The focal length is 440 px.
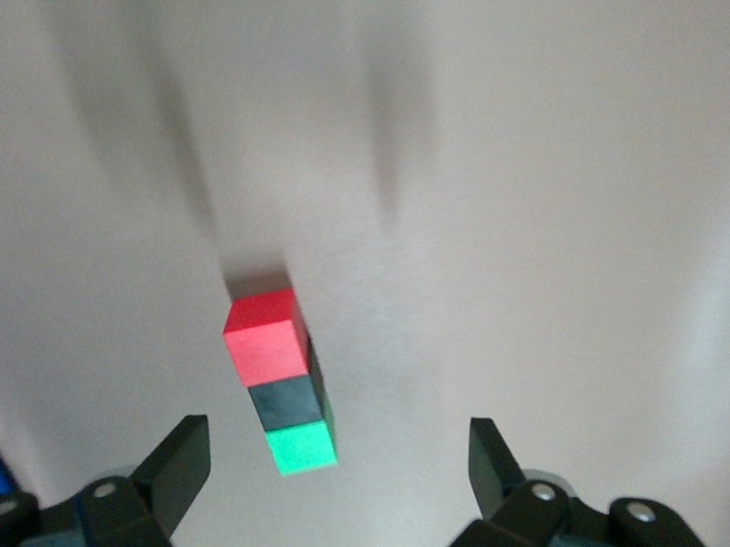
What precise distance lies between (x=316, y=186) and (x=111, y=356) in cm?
15.5

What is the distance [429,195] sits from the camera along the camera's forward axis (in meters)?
0.221

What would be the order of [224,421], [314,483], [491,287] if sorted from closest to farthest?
[491,287], [224,421], [314,483]

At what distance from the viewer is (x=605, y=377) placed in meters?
0.279

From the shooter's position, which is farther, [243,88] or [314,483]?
[314,483]

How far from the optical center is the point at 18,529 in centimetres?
9.4

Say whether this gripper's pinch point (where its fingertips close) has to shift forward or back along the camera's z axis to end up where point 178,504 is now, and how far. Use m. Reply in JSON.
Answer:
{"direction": "back", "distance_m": 0.038}

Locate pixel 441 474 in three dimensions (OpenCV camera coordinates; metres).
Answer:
(0.051, 0.137, 0.307)

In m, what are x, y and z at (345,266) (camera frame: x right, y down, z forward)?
(-0.013, -0.007, 0.236)

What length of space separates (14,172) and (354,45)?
16.8cm

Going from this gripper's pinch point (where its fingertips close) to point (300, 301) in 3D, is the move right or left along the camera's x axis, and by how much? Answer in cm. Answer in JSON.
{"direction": "left", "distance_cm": 2.7}

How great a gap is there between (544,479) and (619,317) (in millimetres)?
133

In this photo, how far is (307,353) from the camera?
230mm

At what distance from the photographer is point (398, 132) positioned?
0.207 meters

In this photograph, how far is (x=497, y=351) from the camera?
266 millimetres

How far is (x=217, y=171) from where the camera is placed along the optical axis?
210mm

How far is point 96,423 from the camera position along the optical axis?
0.888 ft

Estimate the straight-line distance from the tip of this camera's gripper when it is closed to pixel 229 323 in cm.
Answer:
8.3

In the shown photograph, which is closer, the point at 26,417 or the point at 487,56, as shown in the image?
the point at 487,56

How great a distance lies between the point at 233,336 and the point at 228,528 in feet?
0.649

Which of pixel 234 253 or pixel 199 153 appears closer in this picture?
pixel 199 153

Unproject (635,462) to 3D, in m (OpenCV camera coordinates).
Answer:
(0.192, 0.132, 0.315)

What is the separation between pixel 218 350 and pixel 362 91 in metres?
0.160

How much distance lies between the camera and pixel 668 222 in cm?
23.5

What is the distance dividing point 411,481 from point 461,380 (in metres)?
0.091

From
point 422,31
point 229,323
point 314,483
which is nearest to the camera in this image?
point 422,31

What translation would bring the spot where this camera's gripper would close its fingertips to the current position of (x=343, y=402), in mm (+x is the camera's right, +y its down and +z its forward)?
(-5, 15, 111)
